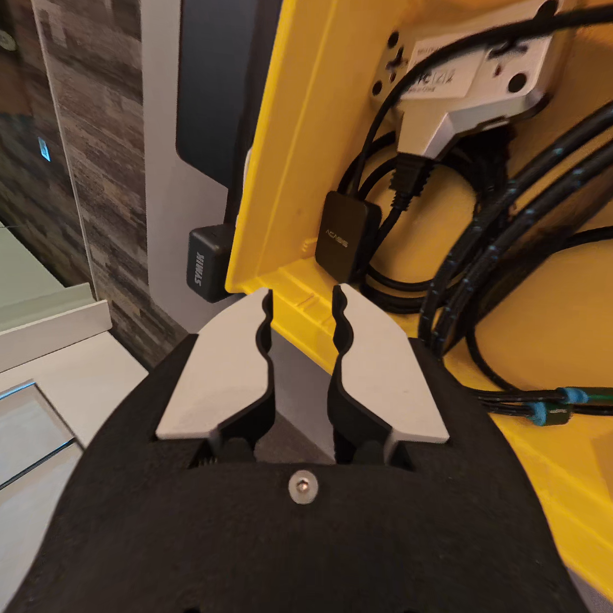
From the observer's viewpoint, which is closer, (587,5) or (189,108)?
(587,5)

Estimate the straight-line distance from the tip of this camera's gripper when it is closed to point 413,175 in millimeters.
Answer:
96

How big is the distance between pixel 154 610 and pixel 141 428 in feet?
0.11

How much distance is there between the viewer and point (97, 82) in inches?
57.06

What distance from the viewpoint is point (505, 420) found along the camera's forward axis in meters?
0.18

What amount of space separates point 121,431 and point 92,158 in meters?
2.48

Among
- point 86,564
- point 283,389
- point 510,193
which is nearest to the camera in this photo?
point 86,564

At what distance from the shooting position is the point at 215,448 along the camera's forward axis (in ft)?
0.21

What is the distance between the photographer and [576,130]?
3.11 inches

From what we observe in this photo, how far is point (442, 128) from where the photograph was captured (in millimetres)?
136

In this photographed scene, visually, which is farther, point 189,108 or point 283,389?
point 283,389

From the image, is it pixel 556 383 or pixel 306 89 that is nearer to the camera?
pixel 306 89

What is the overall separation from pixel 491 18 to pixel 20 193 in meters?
4.46

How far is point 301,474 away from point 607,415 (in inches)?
9.42

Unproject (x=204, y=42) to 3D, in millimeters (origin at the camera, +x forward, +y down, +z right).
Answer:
(238, -245, -94)

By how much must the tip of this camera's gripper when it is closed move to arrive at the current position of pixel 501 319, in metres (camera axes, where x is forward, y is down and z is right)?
(0.047, 0.018, 0.146)

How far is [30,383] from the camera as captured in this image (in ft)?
7.41

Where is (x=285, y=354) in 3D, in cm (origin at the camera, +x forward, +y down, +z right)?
(34.2, 6.4, -2.8)

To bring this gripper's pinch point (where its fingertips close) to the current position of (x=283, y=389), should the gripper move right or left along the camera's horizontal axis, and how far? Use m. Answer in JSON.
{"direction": "left", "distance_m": 0.032}

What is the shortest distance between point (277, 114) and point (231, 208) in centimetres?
18.2

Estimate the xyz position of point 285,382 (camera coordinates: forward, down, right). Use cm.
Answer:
(36.4, 10.7, -3.0)

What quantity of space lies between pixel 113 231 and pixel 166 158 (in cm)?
219.6

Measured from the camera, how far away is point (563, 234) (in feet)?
0.38

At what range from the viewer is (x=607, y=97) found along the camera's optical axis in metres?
0.13

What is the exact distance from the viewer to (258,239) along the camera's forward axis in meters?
0.18

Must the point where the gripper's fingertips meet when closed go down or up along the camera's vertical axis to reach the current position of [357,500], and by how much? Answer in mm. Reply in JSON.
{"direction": "down", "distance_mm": 45}

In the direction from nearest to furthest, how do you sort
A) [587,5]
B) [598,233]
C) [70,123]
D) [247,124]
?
[587,5]
[598,233]
[247,124]
[70,123]
